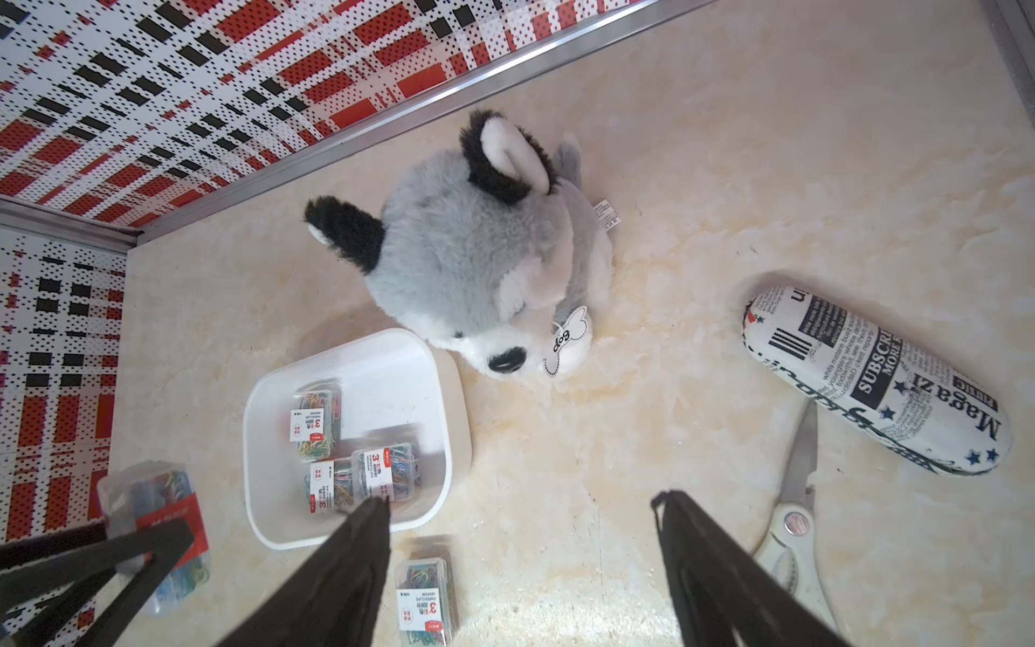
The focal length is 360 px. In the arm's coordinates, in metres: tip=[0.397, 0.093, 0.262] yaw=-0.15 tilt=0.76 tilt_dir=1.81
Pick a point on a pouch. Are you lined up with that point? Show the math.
Pouch: pixel (880, 380)
Going straight down, the gripper lands at: (617, 443)
Error right in the image ~ 0.175 m
Error up in the image ~ 0.046 m
Image right, in the arm's axes = (cos(yaw), sin(yaw)) = (cos(-0.15), sin(-0.15)) = (0.989, -0.149)
Image up, in the arm's axes = (-sin(yaw), cos(yaw)) = (0.149, 0.989)
Move = error right * image right + error up * image up = 0.175 * (0.989, -0.149) + 0.046 * (0.149, 0.989) = (0.180, 0.019) m
Goal = tip + move = (0.397, 0.093) + (0.180, 0.019) = (0.577, 0.112) m
Distance to move = sqrt(0.180**2 + 0.019**2) = 0.181 m
Lined up (within 0.02 m)? 0.181 >= 0.02, so no
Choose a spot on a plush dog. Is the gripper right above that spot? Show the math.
Plush dog: pixel (487, 263)
Going straight down, the gripper lands at: (617, 443)
Error right in the image ~ -0.031 m
Error up in the image ~ 0.086 m
Image right, in the arm's axes = (cos(yaw), sin(yaw)) = (cos(-0.15), sin(-0.15)) = (0.989, -0.149)
Image up, in the arm's axes = (-sin(yaw), cos(yaw)) = (0.149, 0.989)
Move = error right * image right + error up * image up = -0.031 * (0.989, -0.149) + 0.086 * (0.149, 0.989) = (-0.018, 0.090) m
Goal = tip + move = (0.397, 0.093) + (-0.018, 0.090) = (0.379, 0.183) m
Distance to move = sqrt((-0.018)**2 + 0.090**2) = 0.092 m
Lined up (within 0.02 m)? 0.092 >= 0.02, so no
